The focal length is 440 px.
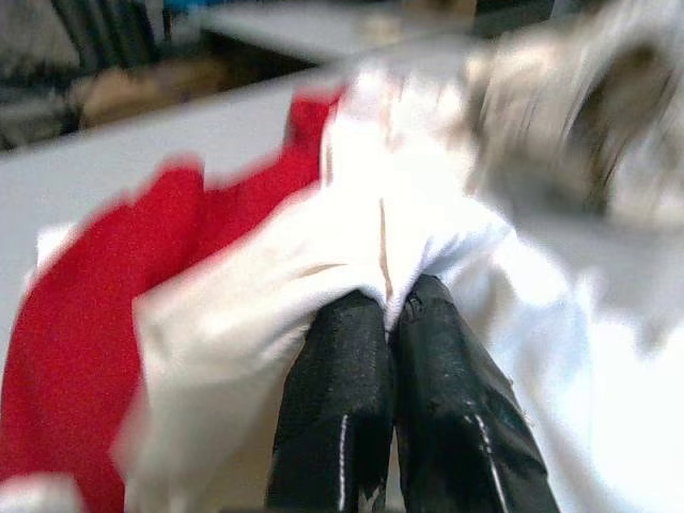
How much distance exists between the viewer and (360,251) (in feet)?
0.28

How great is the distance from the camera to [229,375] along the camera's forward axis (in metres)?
0.08

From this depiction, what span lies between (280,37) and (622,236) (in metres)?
0.75

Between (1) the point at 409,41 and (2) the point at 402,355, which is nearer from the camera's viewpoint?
(2) the point at 402,355

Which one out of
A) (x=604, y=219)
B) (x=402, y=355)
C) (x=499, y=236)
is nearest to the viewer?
(x=402, y=355)

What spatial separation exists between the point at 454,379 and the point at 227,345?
0.04m

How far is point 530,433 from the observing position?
0.06 metres

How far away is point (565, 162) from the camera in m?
0.32

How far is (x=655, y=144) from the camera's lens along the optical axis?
312 millimetres

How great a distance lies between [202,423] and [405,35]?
0.85 meters

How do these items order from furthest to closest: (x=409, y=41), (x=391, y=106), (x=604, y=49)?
(x=409, y=41)
(x=391, y=106)
(x=604, y=49)

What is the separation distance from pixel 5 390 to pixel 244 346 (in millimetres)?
156

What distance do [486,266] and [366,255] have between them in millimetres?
37

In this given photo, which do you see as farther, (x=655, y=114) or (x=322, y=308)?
(x=655, y=114)

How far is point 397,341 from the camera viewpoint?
75mm

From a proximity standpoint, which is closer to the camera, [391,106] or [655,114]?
[655,114]

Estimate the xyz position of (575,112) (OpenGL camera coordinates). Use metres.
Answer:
(0.138, 0.088, -0.263)

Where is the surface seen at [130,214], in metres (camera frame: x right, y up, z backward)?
(-0.138, 0.027, -0.275)

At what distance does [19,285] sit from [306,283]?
311mm

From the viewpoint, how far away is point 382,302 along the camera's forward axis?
75mm

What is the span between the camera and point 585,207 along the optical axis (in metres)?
0.33

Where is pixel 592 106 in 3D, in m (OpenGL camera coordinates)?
(0.150, 0.093, -0.265)

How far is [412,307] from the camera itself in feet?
0.25
